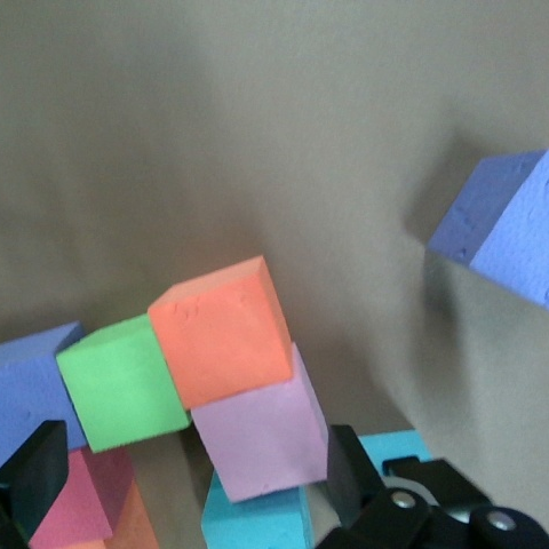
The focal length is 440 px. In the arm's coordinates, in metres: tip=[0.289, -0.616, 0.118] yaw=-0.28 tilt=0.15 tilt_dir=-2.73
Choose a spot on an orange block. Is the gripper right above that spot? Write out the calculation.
Orange block: pixel (219, 323)
Where the gripper would land: (222, 374)
Gap right in the image ≈ -0.001 m
Gap up in the image ≈ 0.028 m
Image right, in the arm's axes = (cos(yaw), sin(yaw)) = (cos(-0.28), sin(-0.28)) = (0.961, -0.276)
Image up, in the arm's axes = (-sin(yaw), cos(yaw)) = (0.276, 0.961)
Move = gap right × image right + gap up × image up = -0.001 × (0.961, -0.276) + 0.028 × (0.276, 0.961) = (0.007, 0.027) m
Target = tip + move = (0.289, -0.616) + (0.007, 0.027) = (0.296, -0.589) m
Distance to move = √(0.007² + 0.027²) = 0.028 m
Lined up (within 0.02 m)? 0.028 ≥ 0.02, so no
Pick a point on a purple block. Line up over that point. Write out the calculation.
Purple block: pixel (264, 435)
Where the gripper would land: (222, 374)
Gap right in the image ≈ 0.022 m
Gap up in the image ≈ -0.034 m
Image right, in the arm's axes = (cos(yaw), sin(yaw)) = (cos(-0.28), sin(-0.28)) = (0.961, -0.276)
Image up, in the arm's axes = (-sin(yaw), cos(yaw)) = (0.276, 0.961)
Move = gap right × image right + gap up × image up = 0.022 × (0.961, -0.276) + (-0.034) × (0.276, 0.961) = (0.012, -0.039) m
Target = tip + move = (0.289, -0.616) + (0.012, -0.039) = (0.301, -0.655) m
Distance to move = √(0.012² + (-0.039)²) = 0.041 m
Lined up to begin with (within 0.02 m)? 0.041 ≥ 0.02, so no
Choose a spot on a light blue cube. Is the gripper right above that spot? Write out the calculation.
Light blue cube: pixel (516, 223)
Where the gripper would land: (222, 374)
Gap right in the image ≈ 0.136 m
Gap up in the image ≈ 0.077 m
Image right, in the arm's axes = (cos(yaw), sin(yaw)) = (cos(-0.28), sin(-0.28)) = (0.961, -0.276)
Image up, in the arm's axes = (-sin(yaw), cos(yaw)) = (0.276, 0.961)
Move = gap right × image right + gap up × image up = 0.136 × (0.961, -0.276) + 0.077 × (0.276, 0.961) = (0.152, 0.036) m
Target = tip + move = (0.289, -0.616) + (0.152, 0.036) = (0.441, -0.580) m
Distance to move = √(0.152² + 0.036²) = 0.156 m
Lined up (within 0.02 m)? 0.156 ≥ 0.02, so no
